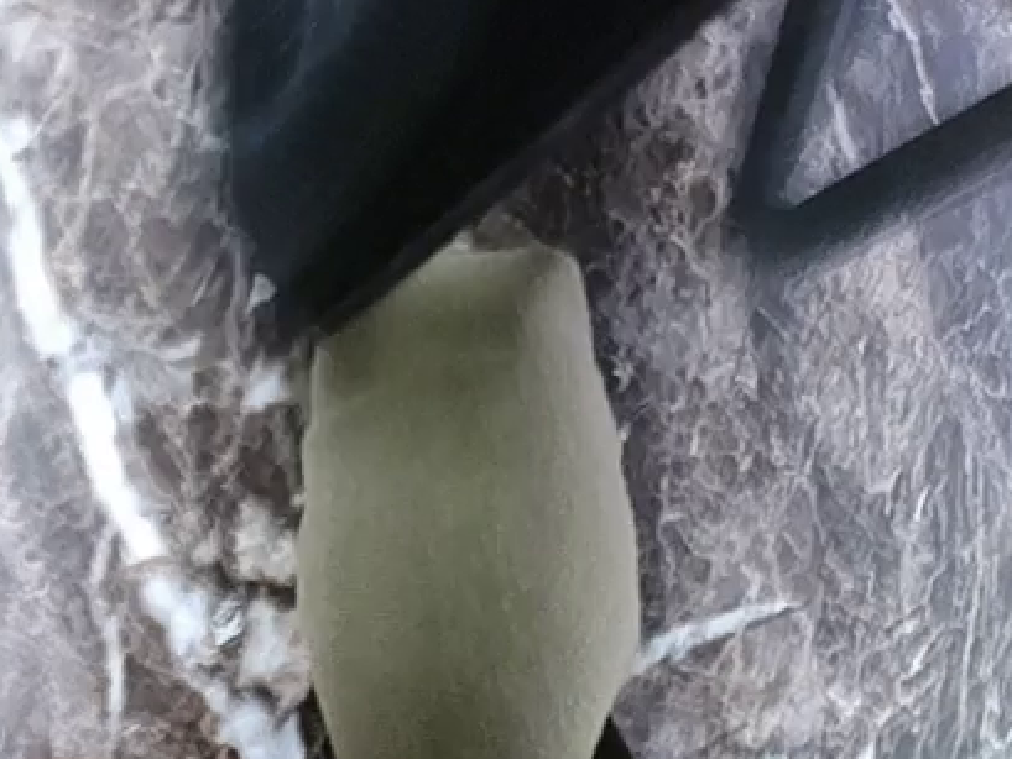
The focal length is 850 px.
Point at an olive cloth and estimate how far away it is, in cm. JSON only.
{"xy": [468, 530], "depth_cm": 6.9}
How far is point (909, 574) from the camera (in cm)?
13.6
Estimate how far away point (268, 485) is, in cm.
9.8
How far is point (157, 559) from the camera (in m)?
0.092
